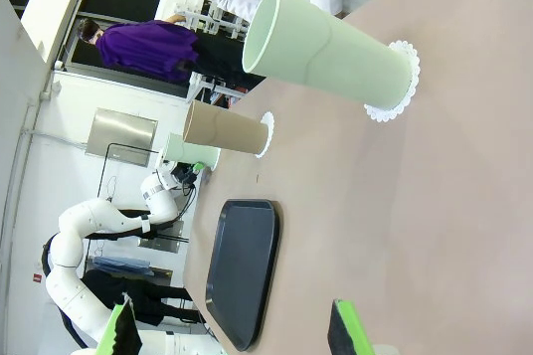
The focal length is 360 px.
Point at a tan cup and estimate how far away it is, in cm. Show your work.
Position in the image: (211, 125)
Edge pixels: (222, 147), (231, 112)
Size in pixels = √((231 − 222)² + (147 − 112)²) = 36 px
True size ≈ 7.1 cm
Distance = focal length × true size ÷ size in pixels = 360 × 7.1 ÷ 36 = 71.0 cm
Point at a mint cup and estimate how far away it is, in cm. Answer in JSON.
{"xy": [297, 44], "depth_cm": 27.8}
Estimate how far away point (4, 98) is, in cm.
317.1
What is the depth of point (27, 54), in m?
3.386
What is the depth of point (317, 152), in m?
0.489
